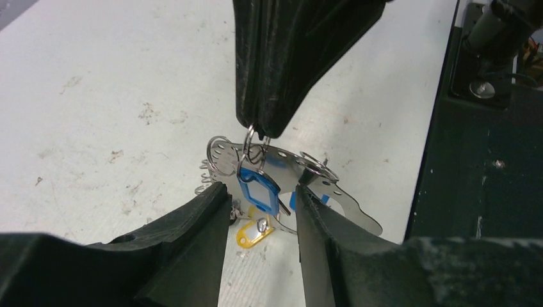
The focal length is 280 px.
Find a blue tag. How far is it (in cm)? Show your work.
Location: (260, 190)
Endpoints: (239, 175), (278, 205)
Apparent size = sqrt((278 - 239)^2 + (205 - 175)^2) = 49 px
Actual size ≈ 2.9 cm
Distance from the camera = focal length * actual size / apparent size = 280 * 2.9 / 49 = 16.6 cm
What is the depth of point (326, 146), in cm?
33.9
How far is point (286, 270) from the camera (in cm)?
27.8
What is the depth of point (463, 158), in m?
0.32
